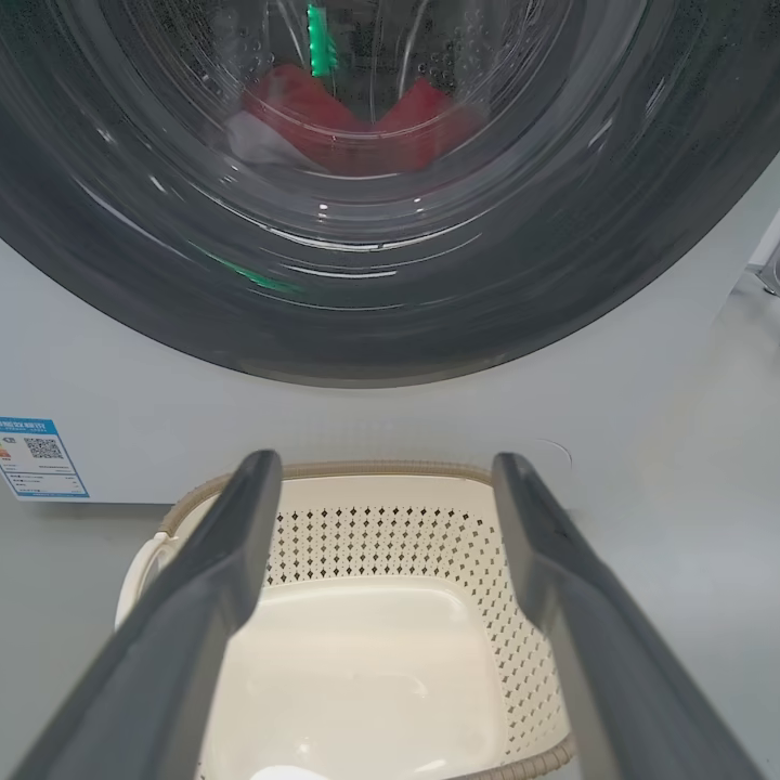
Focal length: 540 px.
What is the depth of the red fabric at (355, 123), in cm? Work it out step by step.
Real size ≈ 14.5 cm
Edges: (251, 112), (470, 136)
Size in the image = √((470 - 251)² + (136 - 112)²) = 220 px
Distance from the camera = focal length · real size / size in the image = 540 · 14.5 / 220 = 35.6 cm
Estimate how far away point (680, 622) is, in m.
0.48
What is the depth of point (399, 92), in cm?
35.4
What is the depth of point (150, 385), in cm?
38.7
